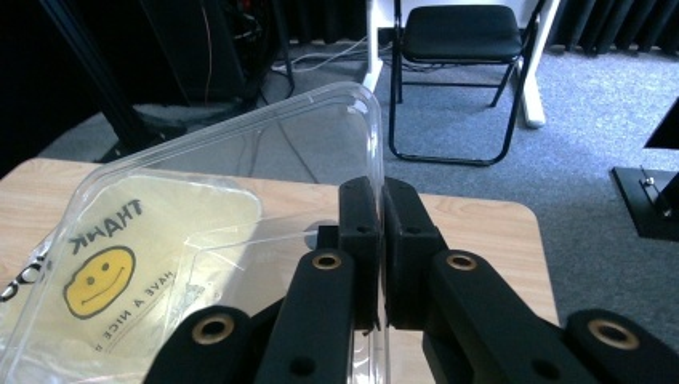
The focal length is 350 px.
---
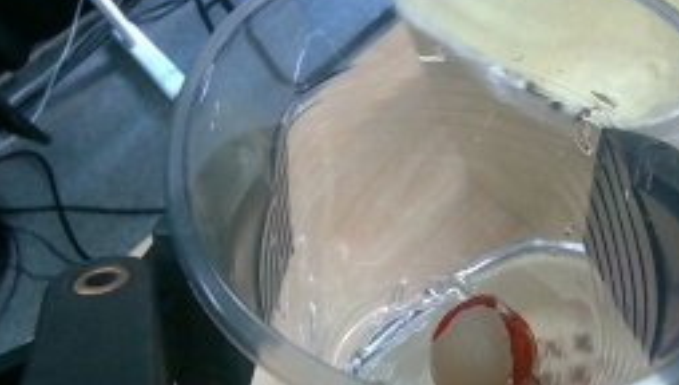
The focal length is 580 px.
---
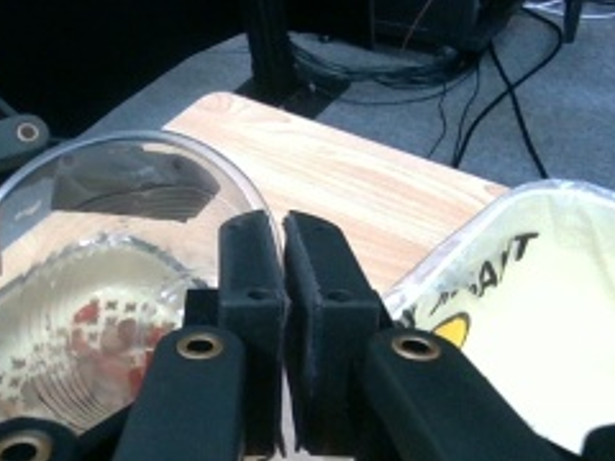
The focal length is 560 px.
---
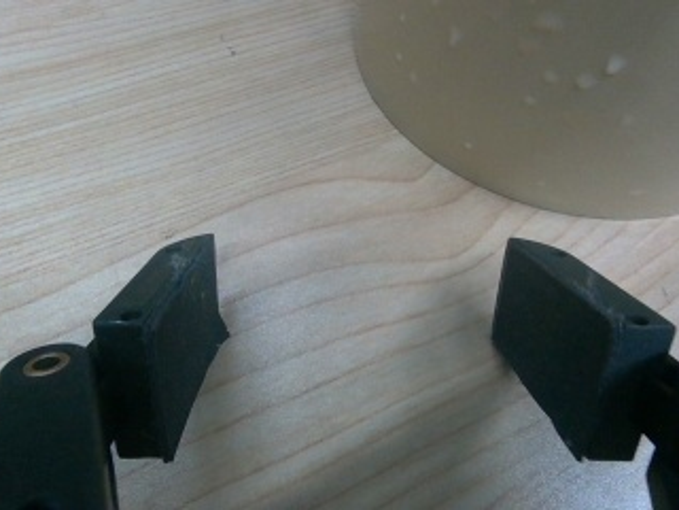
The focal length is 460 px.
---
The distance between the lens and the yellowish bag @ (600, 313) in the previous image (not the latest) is 0.282 m.
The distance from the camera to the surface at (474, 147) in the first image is 1.371 m.
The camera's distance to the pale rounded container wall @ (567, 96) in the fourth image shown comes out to 0.092 m.
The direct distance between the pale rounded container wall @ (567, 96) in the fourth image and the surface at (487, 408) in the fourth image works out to 0.065 m.
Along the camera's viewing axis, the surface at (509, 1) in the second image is 0.127 m out.
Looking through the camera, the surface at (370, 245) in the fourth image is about 0.116 m away.
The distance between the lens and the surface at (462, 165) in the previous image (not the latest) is 1.401 m.
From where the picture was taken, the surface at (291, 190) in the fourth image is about 0.123 m away.
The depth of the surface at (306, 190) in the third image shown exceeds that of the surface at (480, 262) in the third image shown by 0.234 m.
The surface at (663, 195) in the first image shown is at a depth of 1.082 m.
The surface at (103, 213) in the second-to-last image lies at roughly 0.141 m from the camera.
